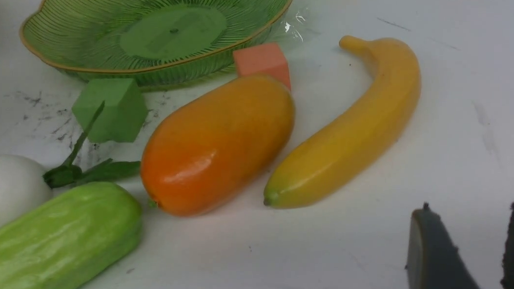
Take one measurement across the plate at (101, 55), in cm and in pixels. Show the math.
True span ≈ 22.9 cm
Edge pixels: (25, 20), (278, 20)
Span in the image = 278 − 25 = 253 px
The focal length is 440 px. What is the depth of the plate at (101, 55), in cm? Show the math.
Distance from the camera = focal length × true span / span in the image = 440 × 22.9 / 253 = 39.8 cm
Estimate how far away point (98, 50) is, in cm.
42.1
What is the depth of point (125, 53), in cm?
41.6
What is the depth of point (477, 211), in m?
0.257
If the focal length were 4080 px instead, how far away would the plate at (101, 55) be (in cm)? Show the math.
Distance from the camera = focal length × true span / span in the image = 4080 × 22.9 / 253 = 369.3 cm
